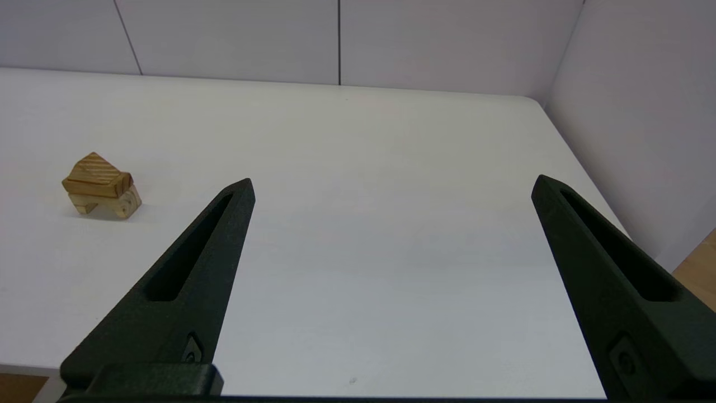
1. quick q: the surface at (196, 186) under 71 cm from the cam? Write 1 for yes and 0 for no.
1
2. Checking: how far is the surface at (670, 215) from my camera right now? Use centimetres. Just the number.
40.8
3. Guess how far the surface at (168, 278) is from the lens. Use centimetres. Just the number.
8.4
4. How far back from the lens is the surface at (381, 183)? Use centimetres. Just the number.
49.3
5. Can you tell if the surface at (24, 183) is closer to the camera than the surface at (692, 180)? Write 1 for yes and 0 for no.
0
